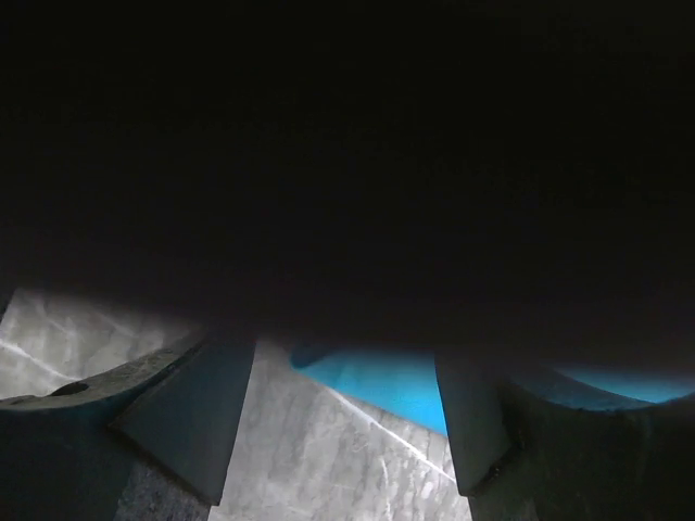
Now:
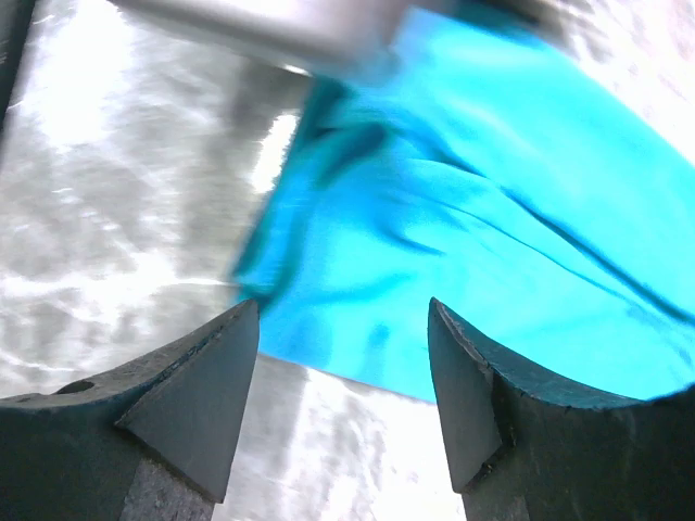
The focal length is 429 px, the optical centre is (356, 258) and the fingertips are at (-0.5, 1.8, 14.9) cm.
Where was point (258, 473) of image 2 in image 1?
[281, 502]
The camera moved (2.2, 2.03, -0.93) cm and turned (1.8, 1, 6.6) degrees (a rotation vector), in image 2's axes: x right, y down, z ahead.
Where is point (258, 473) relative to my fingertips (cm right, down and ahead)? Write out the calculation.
Match in image 1: (281, 502)
Lens distortion: small
With the camera's turn undone = (281, 502) rotated by (-1.8, -1, -6.6) degrees = (302, 528)
Parallax in y = 528 - 473 = 55 px
Pixels from centre = 528 - 258 = 270 px
Depth = (focal length × move down - pixels from centre × move ahead) / parallax = (429 × 2.03 - 270 × (-0.93)) / 55 = (870.87 - (-251.1)) / 55 = 1121.97 / 55 = 20.4 cm
Right of the camera ≈ -4.7 cm
Down from the camera ≈ 10.4 cm
Offset = (right, down, depth) - fingertips = (-4.7, 10.4, 20.4) - (-0.5, 1.8, 14.9) = (-4.2, 8.6, 5.5) cm
Between the fingers? no
